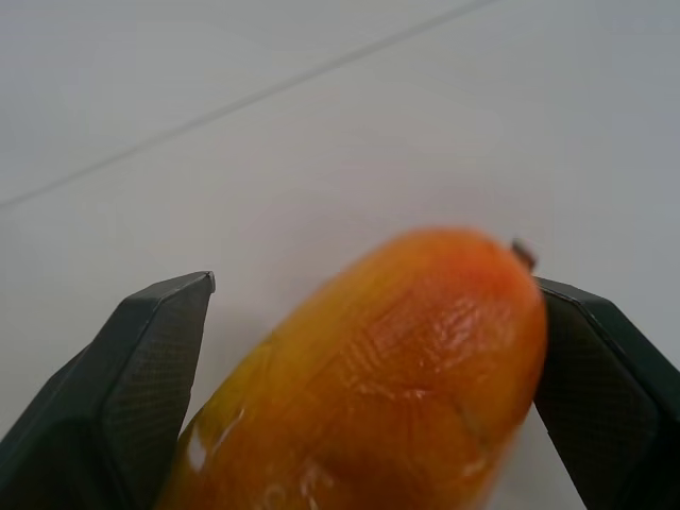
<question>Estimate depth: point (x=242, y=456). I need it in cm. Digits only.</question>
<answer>6.1</answer>
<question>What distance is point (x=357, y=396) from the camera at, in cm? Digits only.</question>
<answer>6.1</answer>
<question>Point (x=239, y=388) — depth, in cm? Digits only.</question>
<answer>6.7</answer>
